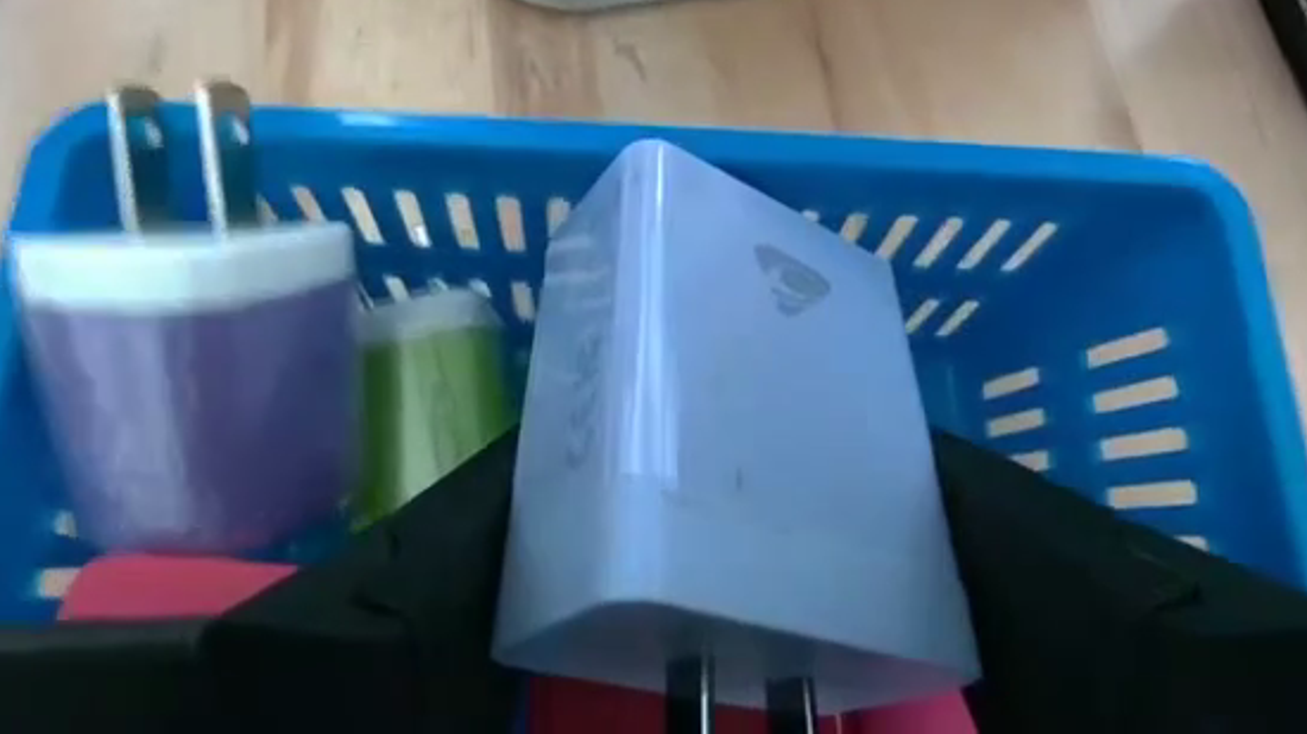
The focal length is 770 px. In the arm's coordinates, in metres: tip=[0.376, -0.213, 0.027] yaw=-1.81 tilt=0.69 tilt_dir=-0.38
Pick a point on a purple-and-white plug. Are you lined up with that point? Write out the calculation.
Purple-and-white plug: at (179, 376)
Where the gripper would land if lowered straight down: (716, 448)
Gap right in the picture: about -0.063 m
Gap up in the picture: about 0.002 m
Picture right, in the arm's axes = (cos(yaw), sin(yaw)) = (cos(-1.81), sin(-1.81)) = (-0.237, -0.972)
Picture up, in the arm's axes = (-sin(yaw), cos(yaw)) = (0.972, -0.237)
Move = gap right * picture right + gap up * picture up = -0.063 * (-0.237, -0.972) + 0.002 * (0.972, -0.237) = (0.017, 0.061) m
New position = tip + move = (0.376, -0.213) + (0.017, 0.061) = (0.393, -0.152) m
Distance to move = sqrt(0.017^2 + 0.061^2) = 0.063 m
Lined up (within 0.02 m)? 0.063 >= 0.02, so no
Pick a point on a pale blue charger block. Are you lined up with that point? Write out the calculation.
Pale blue charger block: at (709, 438)
Where the gripper would land if lowered straight down: (716, 448)
Gap right in the picture: about -0.008 m
Gap up in the picture: about -0.005 m
Picture right, in the arm's axes = (cos(yaw), sin(yaw)) = (cos(-1.81), sin(-1.81)) = (-0.237, -0.972)
Picture up, in the arm's axes = (-sin(yaw), cos(yaw)) = (0.972, -0.237)
Move = gap right * picture right + gap up * picture up = -0.008 * (-0.237, -0.972) + (-0.005) * (0.972, -0.237) = (-0.003, 0.009) m
New position = tip + move = (0.376, -0.213) + (-0.003, 0.009) = (0.373, -0.204) m
Distance to move = sqrt((-0.003)^2 + 0.009^2) = 0.009 m
Lined up (within 0.02 m)? 0.009 < 0.02, so yes
